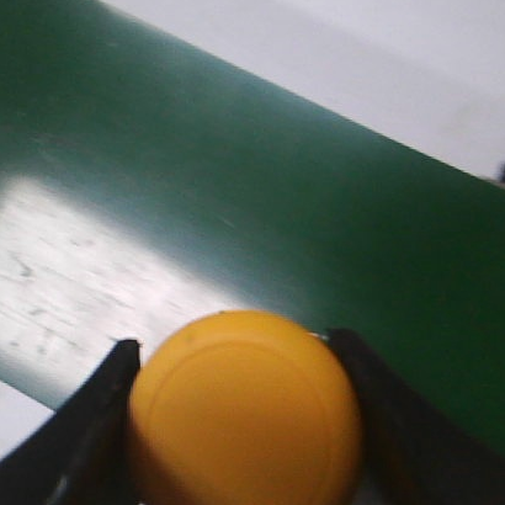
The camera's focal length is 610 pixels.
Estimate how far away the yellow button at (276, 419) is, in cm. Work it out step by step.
Real size ~ 3.5 cm
Edges: (129, 419), (360, 419)
Apparent size = 360 - 129 = 231 px
Depth = focal length * real size / apparent size = 610 * 3.5 / 231 = 9.2 cm
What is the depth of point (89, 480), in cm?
7.2
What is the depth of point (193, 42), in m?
0.326
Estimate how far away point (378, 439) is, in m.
0.082
